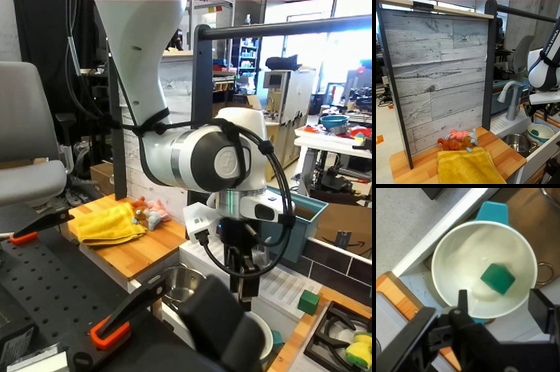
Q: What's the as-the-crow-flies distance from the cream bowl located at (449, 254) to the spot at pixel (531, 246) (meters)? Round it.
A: 0.12
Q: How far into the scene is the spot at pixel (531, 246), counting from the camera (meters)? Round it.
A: 0.26
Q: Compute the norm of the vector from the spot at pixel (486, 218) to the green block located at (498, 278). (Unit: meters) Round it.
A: 0.09
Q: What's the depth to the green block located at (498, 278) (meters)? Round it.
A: 0.26
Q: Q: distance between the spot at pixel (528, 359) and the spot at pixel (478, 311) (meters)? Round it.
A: 0.18
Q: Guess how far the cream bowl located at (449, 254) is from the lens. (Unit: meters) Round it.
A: 0.26
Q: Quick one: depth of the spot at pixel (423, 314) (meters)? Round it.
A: 0.11
